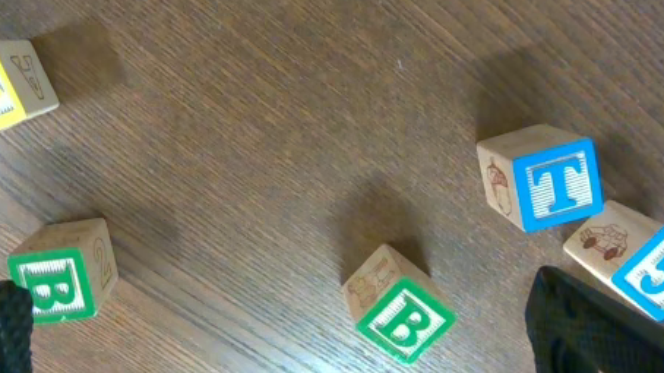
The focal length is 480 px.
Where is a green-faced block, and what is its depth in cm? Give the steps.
Pixel: (62, 265)
Edge pixels: (55, 226), (71, 320)
Span in pixels = sqrt((71 - 55)^2 + (320 - 226)^2) = 95 px
True span: about 3.9 cm
Distance = focal length * true span / span in pixels = 480 * 3.9 / 95 = 19.7 cm
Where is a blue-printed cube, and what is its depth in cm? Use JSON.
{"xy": [538, 167], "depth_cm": 17.5}
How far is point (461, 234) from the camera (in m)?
0.21
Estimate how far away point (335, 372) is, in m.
0.23
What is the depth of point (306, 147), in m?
0.20
